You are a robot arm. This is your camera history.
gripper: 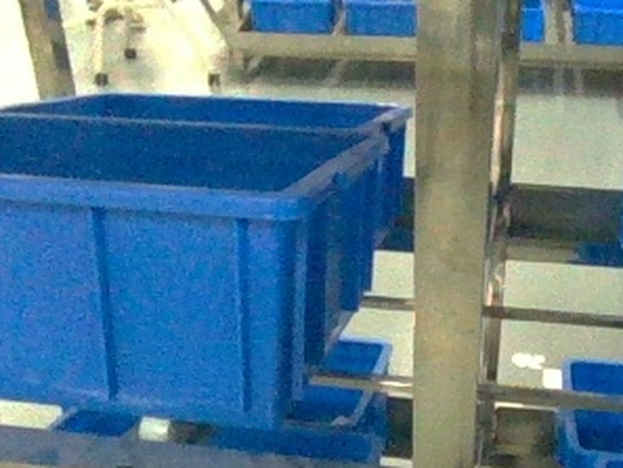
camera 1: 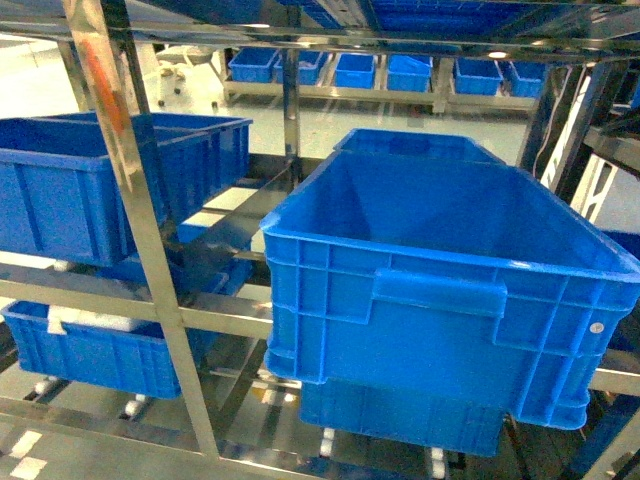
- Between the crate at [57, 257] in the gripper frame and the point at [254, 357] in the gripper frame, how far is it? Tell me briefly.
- Best guess: 14.6 cm.
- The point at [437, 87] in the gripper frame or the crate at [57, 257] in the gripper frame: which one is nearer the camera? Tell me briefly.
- The point at [437, 87] in the gripper frame sits closer.
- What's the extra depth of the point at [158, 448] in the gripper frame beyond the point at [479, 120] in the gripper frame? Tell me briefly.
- I'd say 17.6 cm.
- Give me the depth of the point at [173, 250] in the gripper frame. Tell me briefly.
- Roughly 57.0 cm.
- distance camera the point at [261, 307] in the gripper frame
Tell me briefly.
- Depth: 57.0 cm.
